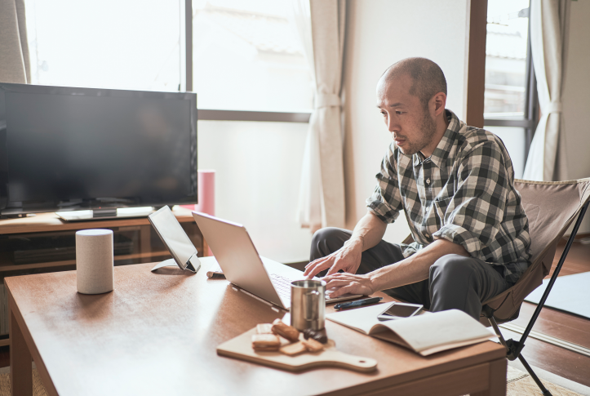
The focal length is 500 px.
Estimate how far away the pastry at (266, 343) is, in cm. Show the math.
Edge pixels: (251, 342), (280, 342)
Real size parallel to the image plane ≈ 4.8 cm
Size in pixels = 280 - 251 = 29 px
Depth = focal length · real size / size in pixels = 500 · 4.8 / 29 = 82.8 cm
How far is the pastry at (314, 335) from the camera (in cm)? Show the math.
Edge pixels: (303, 336), (327, 335)
Real size parallel to the image plane ≈ 4.1 cm
Size in pixels = √((327 - 303)² + (336 - 335)²) = 24 px
Depth = focal length · real size / size in pixels = 500 · 4.1 / 24 = 85.4 cm
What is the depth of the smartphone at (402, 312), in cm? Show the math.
Edge pixels: (377, 315), (421, 309)
Real size parallel to the image plane ≈ 9.3 cm
Size in pixels = √((421 - 377)² + (315 - 309)²) = 44 px
Depth = focal length · real size / size in pixels = 500 · 9.3 / 44 = 105.7 cm
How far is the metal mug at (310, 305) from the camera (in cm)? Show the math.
Edge pixels: (307, 279), (307, 329)
Real size parallel to the image plane ≈ 9.0 cm
Size in pixels = 329 - 279 = 50 px
Depth = focal length · real size / size in pixels = 500 · 9.0 / 50 = 90.0 cm
